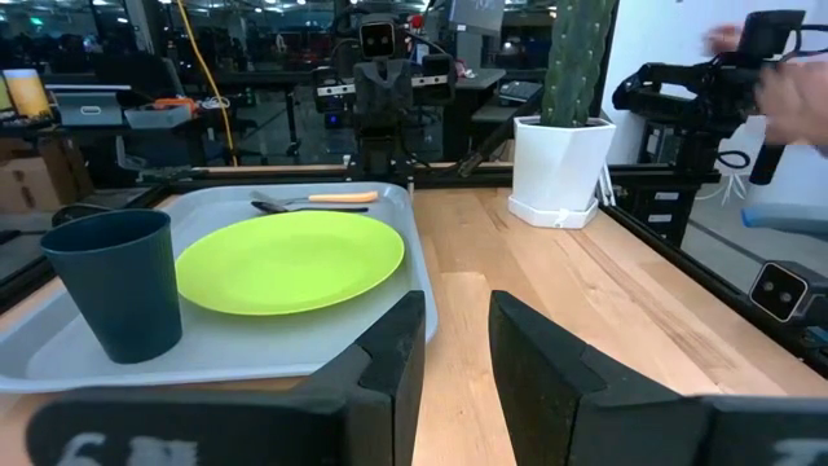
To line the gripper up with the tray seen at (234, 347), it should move 6.5 inches left and 6.0 inches down.
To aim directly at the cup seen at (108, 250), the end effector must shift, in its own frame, down.
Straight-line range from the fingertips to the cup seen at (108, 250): 11.0 inches.
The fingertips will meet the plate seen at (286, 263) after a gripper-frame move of 6.3 inches left, 5.4 inches down and 13.5 inches forward.
